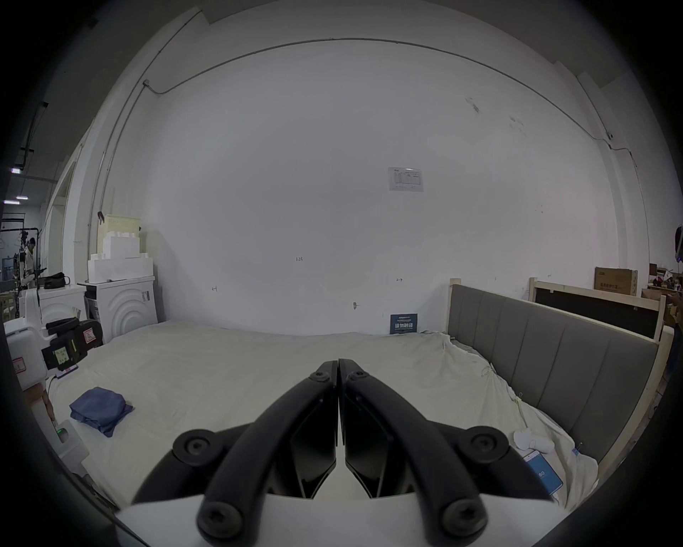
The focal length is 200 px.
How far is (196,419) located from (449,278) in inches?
56.69

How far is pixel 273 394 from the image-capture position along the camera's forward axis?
0.579 m

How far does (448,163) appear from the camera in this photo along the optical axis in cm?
114.3

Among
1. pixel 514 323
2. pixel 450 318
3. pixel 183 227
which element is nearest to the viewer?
pixel 514 323

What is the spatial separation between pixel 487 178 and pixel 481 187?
4.31 inches

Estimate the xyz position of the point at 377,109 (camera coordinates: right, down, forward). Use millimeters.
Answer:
(256, -1182, 1129)

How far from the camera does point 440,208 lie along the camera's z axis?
117.1cm

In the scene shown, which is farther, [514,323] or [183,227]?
[183,227]

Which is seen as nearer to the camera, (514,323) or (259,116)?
(514,323)

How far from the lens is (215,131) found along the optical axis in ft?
3.843

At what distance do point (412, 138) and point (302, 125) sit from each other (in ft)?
2.533

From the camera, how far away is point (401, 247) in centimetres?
119.7

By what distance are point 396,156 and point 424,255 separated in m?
0.678

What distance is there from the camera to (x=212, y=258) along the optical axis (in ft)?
4.074

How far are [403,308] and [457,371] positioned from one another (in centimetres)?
59.7

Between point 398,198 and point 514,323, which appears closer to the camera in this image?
point 514,323

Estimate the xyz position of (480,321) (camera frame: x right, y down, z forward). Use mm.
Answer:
(624, 212, 757)

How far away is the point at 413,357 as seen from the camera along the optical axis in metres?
0.831

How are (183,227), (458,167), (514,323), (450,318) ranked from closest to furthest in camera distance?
(514,323) < (450,318) < (458,167) < (183,227)

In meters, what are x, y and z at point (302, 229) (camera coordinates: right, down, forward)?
(-0.240, -0.270, 1.209)

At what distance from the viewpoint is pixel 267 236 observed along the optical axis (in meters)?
1.219

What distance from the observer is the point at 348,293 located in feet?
4.014

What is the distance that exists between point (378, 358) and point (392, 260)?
0.596 metres
